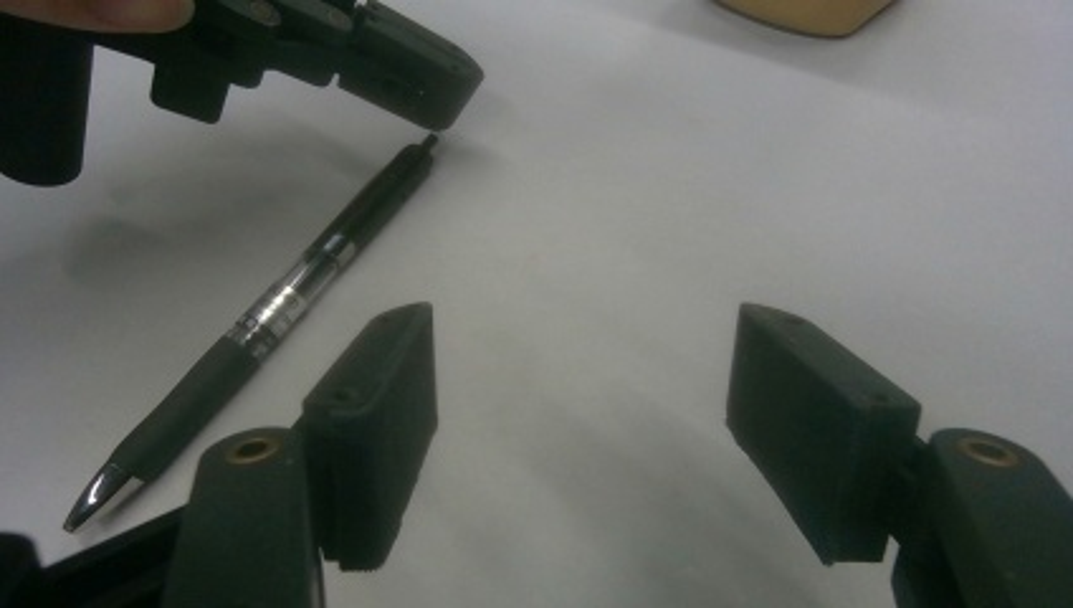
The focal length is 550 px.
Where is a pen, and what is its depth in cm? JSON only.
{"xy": [155, 444], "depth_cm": 13.4}
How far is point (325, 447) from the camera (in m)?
0.07
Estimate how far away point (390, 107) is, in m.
0.18
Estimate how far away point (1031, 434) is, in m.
0.12
